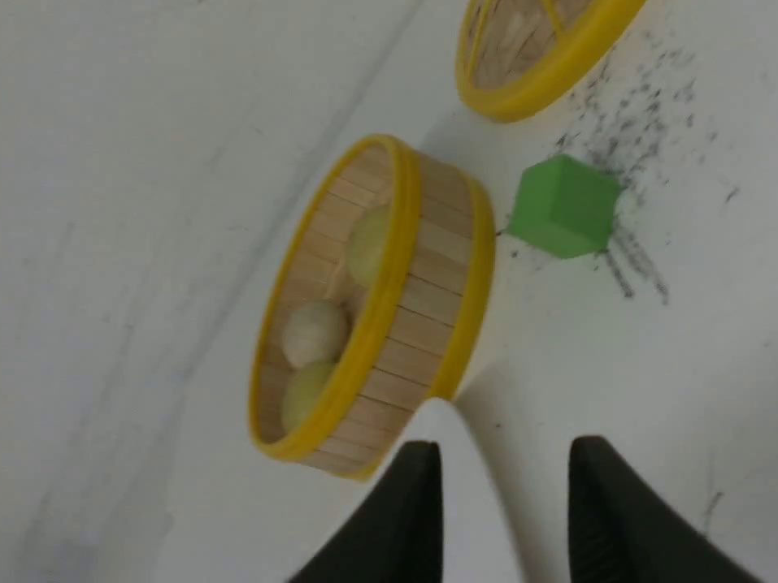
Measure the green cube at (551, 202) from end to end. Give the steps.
Actual size ≈ 4.6 cm
Opposite edges: (517, 193), (612, 220)
Size in pixels = √((612 - 517)² + (220 - 193)²) = 99 px
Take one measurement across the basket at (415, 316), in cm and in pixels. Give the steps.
Actual size ≈ 19.6 cm
Opposite edges: (318, 468), (431, 158)
Size in pixels = √((431 - 318)² + (468 - 158)²) = 330 px
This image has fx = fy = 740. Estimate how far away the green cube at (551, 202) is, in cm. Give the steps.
Depth = focal length · actual size / size in pixels = 740 · 4.6 / 99 = 34.4 cm
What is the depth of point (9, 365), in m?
1.061
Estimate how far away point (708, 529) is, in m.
0.235
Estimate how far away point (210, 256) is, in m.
0.975
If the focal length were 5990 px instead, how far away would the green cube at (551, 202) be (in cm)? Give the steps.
Depth = focal length · actual size / size in pixels = 5990 · 4.6 / 99 = 278.3 cm
